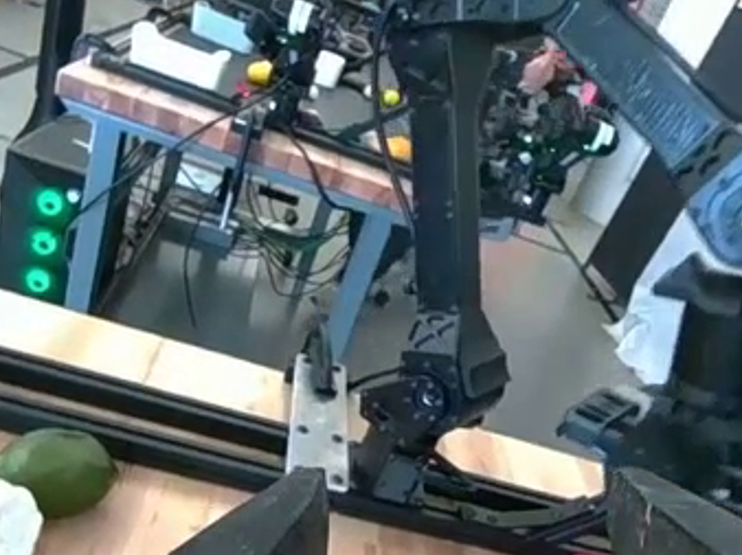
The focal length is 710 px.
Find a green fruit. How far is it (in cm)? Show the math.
Location: (53, 461)
Endpoints: (19, 439), (99, 500)
Span in pixels = √((99 − 19)² + (500 − 439)²) = 101 px
True span ≈ 6.2 cm
Distance from the camera = focal length × true span ÷ span in pixels = 710 × 6.2 ÷ 101 = 43.6 cm
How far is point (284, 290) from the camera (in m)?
2.620
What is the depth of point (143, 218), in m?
2.351
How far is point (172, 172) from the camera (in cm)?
256.7
